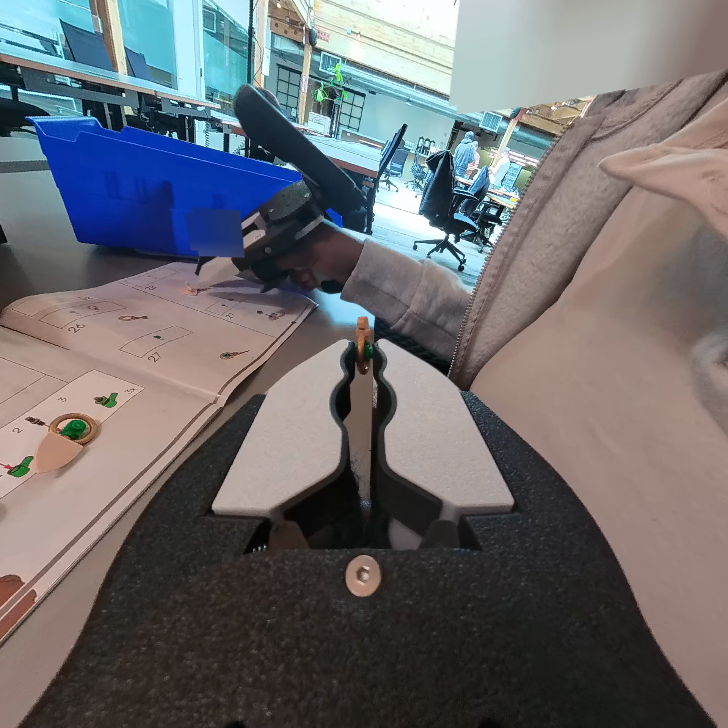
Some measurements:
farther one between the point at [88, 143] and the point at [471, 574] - the point at [88, 143]
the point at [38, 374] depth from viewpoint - 190 mm
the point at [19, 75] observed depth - 1570 mm
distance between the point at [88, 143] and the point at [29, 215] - 173 mm
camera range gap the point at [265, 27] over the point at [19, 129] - 2984 mm
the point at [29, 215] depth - 356 mm
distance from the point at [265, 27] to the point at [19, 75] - 5178 mm
